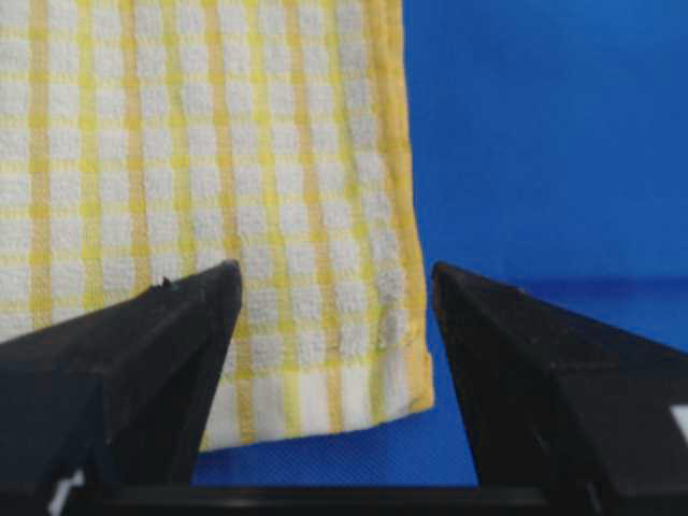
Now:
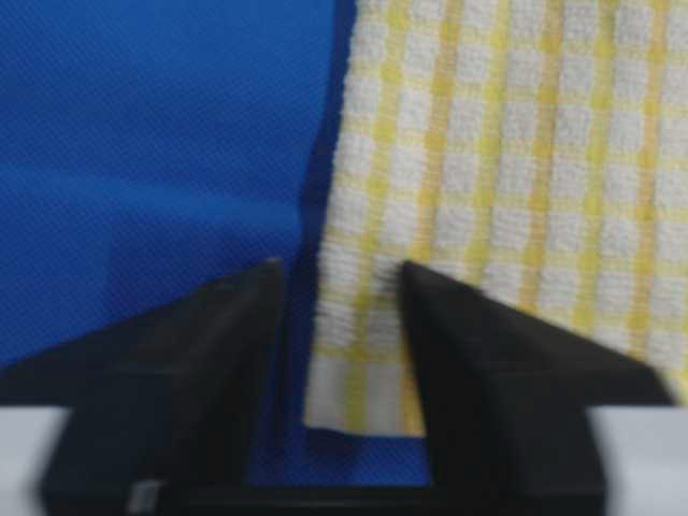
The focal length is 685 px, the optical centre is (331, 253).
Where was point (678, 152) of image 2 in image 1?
[250, 190]
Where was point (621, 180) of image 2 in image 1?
[205, 219]
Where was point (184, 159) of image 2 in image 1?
out of view
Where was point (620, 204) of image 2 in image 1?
[208, 238]
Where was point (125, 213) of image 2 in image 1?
out of view
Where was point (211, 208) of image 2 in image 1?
out of view
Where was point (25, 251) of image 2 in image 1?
out of view
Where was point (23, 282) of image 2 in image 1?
out of view
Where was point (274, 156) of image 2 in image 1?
out of view
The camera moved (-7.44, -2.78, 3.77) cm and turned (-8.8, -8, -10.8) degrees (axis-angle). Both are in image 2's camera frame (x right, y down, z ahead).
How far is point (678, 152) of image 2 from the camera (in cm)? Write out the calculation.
Match in image 1: (250, 190)
Lens distortion: small
Without the rotation = (250, 190) rotated by (8.8, 8, 10.8) degrees = (368, 77)
Parallax in x = 368 - 678 = -310 px
Pixels from centre = 368 - 331 = 37 px
Depth = (focal length × move right - pixels from centre × move ahead) / parallax = (685 × (-7.44) - 37 × 3.77) / (-310) = (-5096.4 - 139.49) / (-310) = -5235.89 / (-310) = 16.9 cm
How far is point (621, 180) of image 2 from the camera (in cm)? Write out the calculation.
Match in image 1: (205, 219)
Lens distortion: small
Without the rotation = (205, 219) rotated by (8.8, 8, 10.8) degrees = (319, 99)
Parallax in x = 319 - 621 = -302 px
Pixels from centre = 319 - 331 = -12 px
Depth = (focal length × move right - pixels from centre × move ahead) / parallax = (685 × (-7.44) - (-12) × 3.77) / (-302) = (-5096.4 - (-45.24)) / (-302) = -5051.16 / (-302) = 16.7 cm
